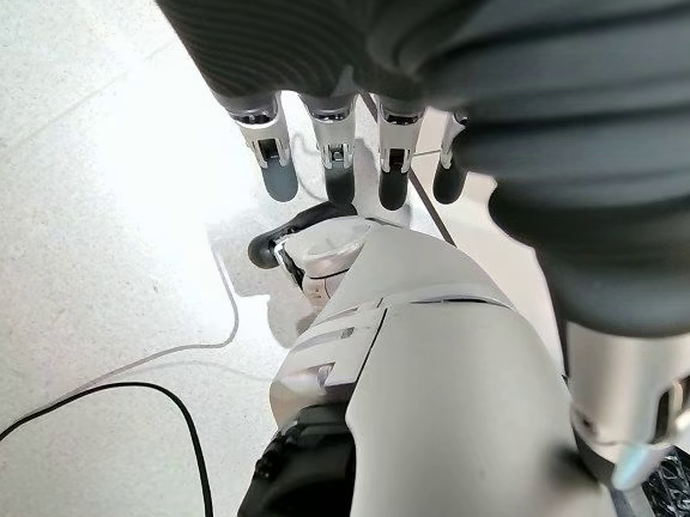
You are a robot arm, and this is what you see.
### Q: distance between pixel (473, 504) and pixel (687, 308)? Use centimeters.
They're about 5.9 centimeters apart.

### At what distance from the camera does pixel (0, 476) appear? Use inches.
Approximately 22.8 inches.

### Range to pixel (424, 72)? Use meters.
It's roughly 0.066 meters from the lens.

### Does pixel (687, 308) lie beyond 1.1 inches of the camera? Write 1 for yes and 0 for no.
1

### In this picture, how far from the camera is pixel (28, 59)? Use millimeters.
Close to 533 millimeters.

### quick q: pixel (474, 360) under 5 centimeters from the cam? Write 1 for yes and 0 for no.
0

